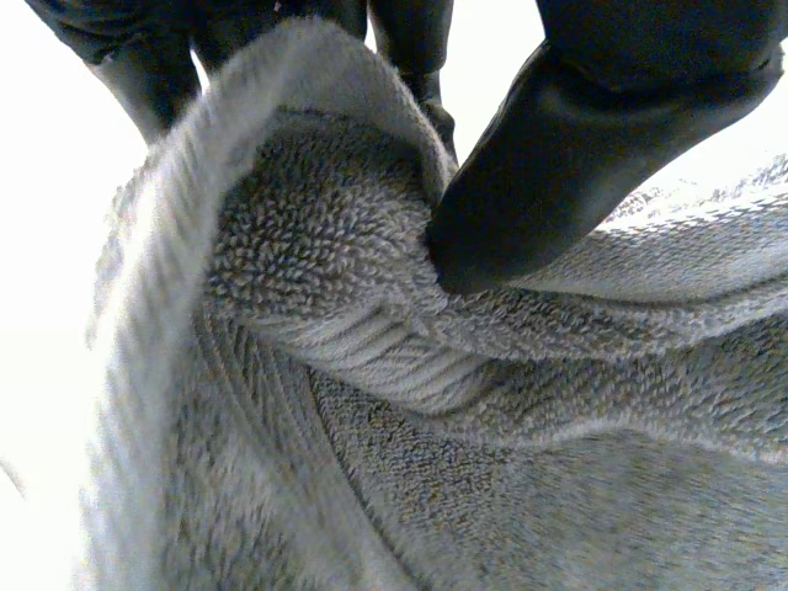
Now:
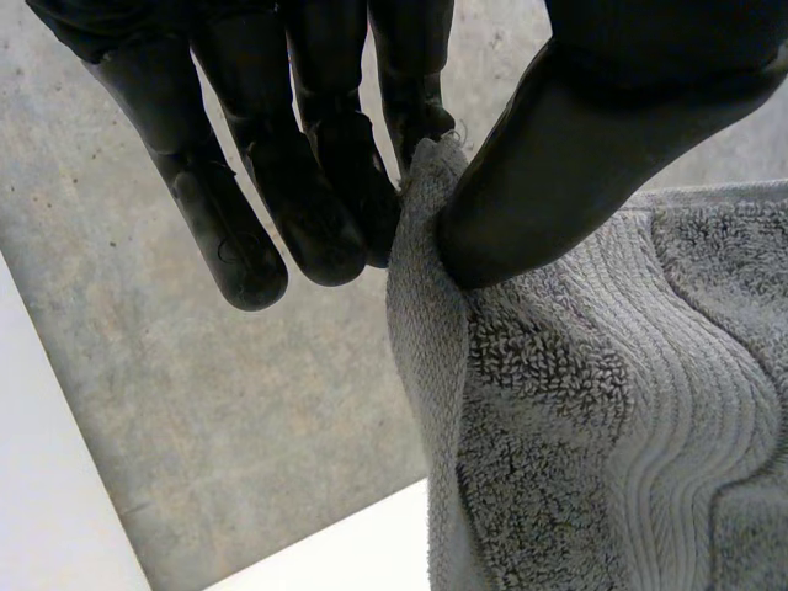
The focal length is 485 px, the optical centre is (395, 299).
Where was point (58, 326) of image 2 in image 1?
out of view
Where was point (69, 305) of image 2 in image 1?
out of view
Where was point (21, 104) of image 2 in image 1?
out of view
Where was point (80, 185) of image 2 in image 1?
out of view
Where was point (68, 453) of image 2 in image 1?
out of view
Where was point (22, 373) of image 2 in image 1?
out of view
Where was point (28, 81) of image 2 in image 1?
out of view
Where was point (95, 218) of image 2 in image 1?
out of view
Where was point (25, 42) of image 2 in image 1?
out of view
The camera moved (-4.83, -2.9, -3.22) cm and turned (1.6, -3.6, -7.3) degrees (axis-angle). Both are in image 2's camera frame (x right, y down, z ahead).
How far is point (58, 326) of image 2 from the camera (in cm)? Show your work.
Same point in image 1: out of view, so can't triangulate
Depth by eye ≈ 61.7 cm
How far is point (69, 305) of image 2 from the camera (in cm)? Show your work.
Same point in image 1: out of view, so can't triangulate
Depth by eye ≈ 62.0 cm
